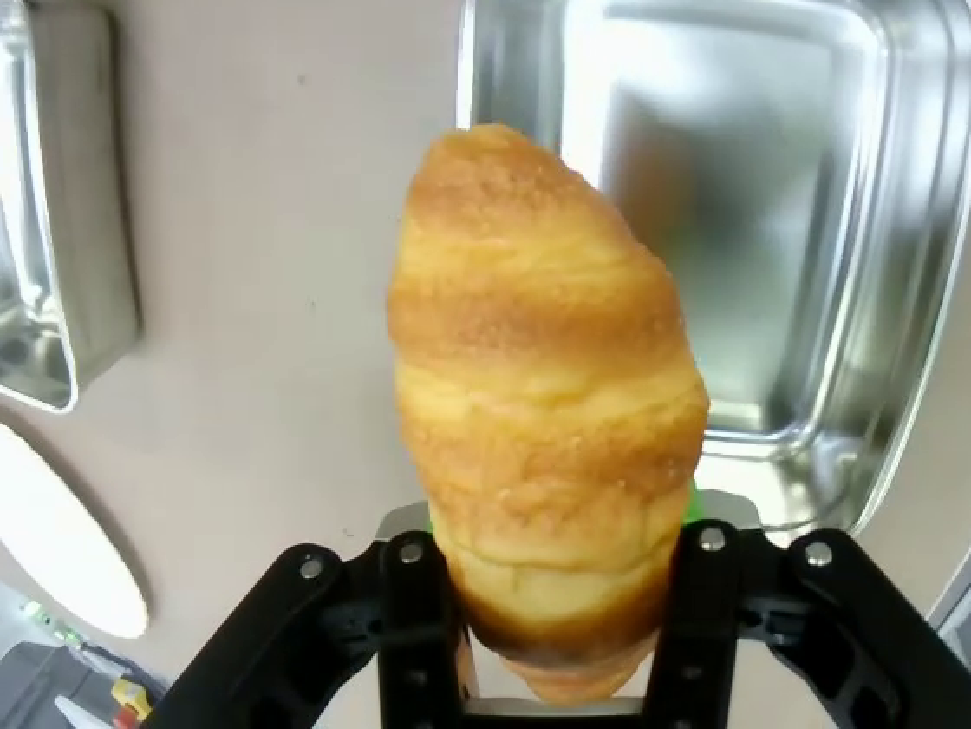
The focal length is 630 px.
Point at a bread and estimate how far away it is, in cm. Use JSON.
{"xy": [547, 417], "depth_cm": 9.0}
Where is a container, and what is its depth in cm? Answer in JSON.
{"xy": [900, 155], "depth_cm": 16.6}
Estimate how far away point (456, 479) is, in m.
0.092
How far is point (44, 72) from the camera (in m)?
0.157
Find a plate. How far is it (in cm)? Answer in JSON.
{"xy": [61, 545], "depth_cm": 35.0}
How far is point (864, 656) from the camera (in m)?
0.074
